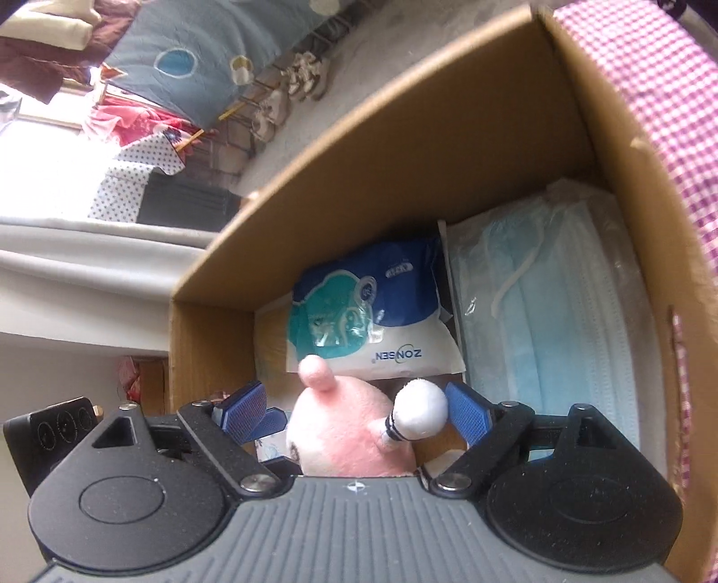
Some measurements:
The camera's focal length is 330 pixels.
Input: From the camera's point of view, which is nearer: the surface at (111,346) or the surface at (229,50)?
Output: surface at (111,346)
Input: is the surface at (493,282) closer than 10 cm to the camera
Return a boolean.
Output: false
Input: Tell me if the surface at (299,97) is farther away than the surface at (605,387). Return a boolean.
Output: true
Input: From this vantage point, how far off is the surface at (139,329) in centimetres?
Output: 101.5
